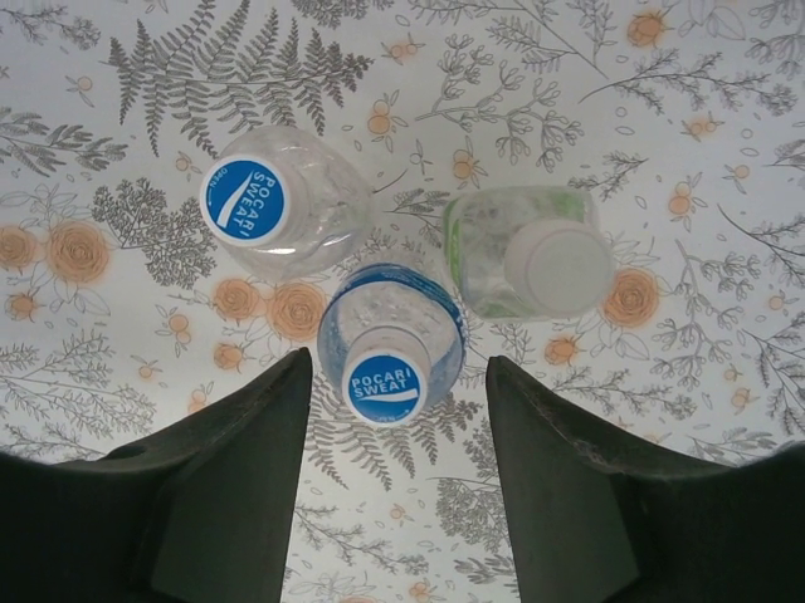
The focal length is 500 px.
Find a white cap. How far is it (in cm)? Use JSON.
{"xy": [556, 268], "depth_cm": 15.8}
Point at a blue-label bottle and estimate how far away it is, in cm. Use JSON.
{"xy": [434, 315], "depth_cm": 19.4}
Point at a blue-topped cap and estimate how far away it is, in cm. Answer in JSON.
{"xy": [244, 200], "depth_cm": 15.3}
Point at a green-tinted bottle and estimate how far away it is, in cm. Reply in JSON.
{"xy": [491, 251], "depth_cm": 19.5}
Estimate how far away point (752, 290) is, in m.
0.32
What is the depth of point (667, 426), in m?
0.34
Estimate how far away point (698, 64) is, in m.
0.29
